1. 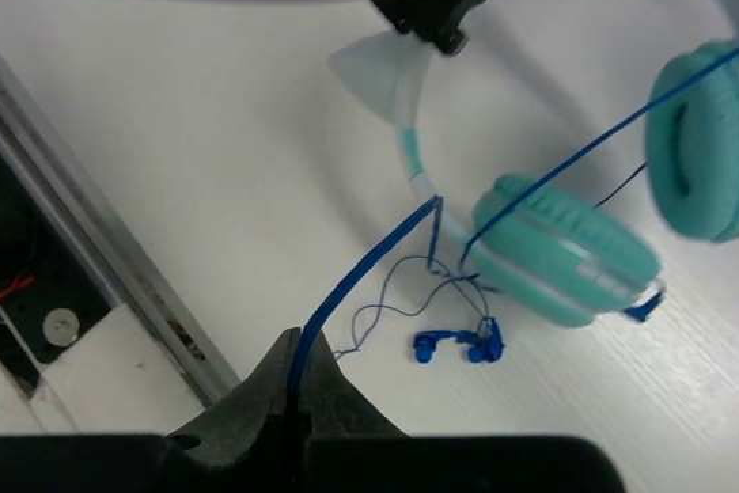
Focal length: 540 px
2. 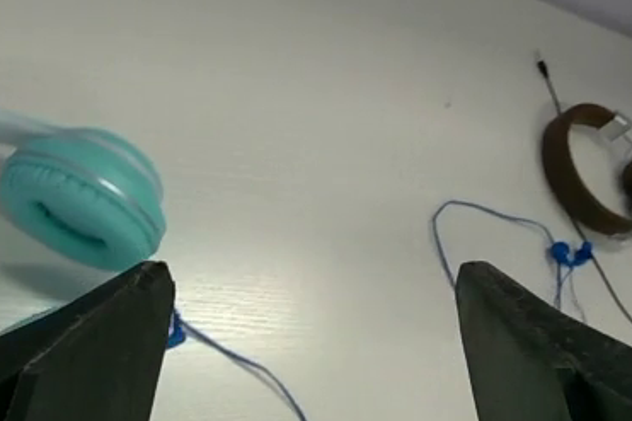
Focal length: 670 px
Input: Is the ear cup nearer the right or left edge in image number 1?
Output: right
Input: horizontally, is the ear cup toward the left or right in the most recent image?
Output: left
